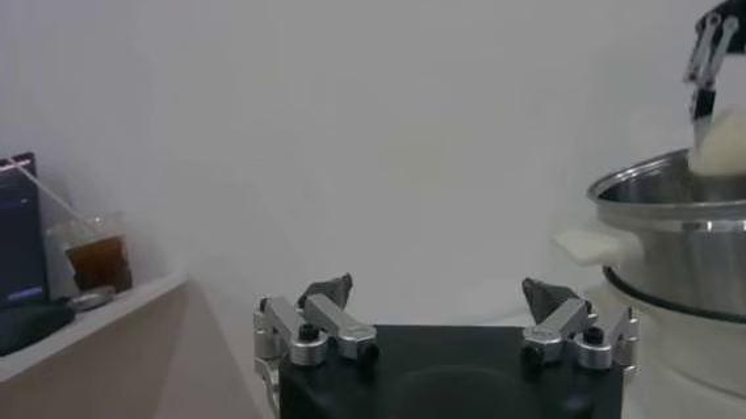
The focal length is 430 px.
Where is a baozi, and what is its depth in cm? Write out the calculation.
Pixel: (738, 145)
Opposite edges: (738, 108), (738, 175)
Span in pixels = 175 - 108 = 67 px
Real span ~ 5.5 cm
Distance from the camera = focal length * real span / span in pixels = 430 * 5.5 / 67 = 35.3 cm
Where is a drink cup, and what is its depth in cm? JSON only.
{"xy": [99, 258], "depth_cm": 64.6}
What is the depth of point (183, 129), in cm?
68.8
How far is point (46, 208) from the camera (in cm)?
69.1
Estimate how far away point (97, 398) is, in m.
0.739
